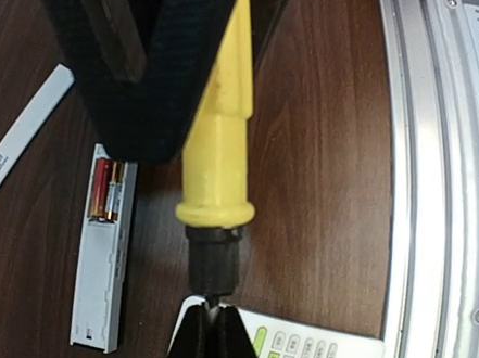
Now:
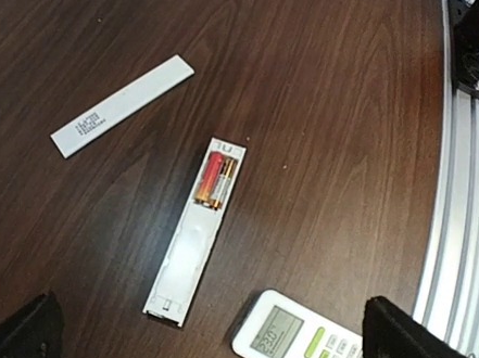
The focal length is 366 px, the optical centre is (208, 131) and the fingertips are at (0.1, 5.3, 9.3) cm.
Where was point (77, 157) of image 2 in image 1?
out of view
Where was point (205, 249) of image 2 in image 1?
[111, 266]
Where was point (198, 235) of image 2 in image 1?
[101, 255]
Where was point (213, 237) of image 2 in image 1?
[117, 249]
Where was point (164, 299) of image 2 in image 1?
[85, 328]
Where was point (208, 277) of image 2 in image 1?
[131, 291]
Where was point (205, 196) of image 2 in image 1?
[99, 211]
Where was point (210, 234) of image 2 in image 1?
[112, 250]
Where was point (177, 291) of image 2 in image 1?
[94, 317]
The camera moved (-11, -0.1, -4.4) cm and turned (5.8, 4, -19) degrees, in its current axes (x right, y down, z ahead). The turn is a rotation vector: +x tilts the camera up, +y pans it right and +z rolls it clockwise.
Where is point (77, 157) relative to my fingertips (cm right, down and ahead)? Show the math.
In image 1: out of view, so can't triangulate
Estimated depth: about 31.4 cm
Right of the camera: about -11.8 cm
Down from the camera: about 2.3 cm
From the fingertips = (right, down, depth) - fingertips = (-11.8, 2.3, 31.4) - (0.1, 5.3, 9.3) = (-11.9, -3.0, 22.1) cm
Is that point where the fingertips would close? no
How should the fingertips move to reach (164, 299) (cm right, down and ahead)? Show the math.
In image 1: (85, 328)
Lens distortion: too large to triangulate
Estimated depth: about 23.9 cm
Right of the camera: about -3.1 cm
Down from the camera: about 11.9 cm
From the fingertips = (right, down, depth) - fingertips = (-3.1, 11.9, 23.9) - (0.1, 5.3, 9.3) = (-3.2, 6.6, 14.6) cm
Is that point where the fingertips would close? no
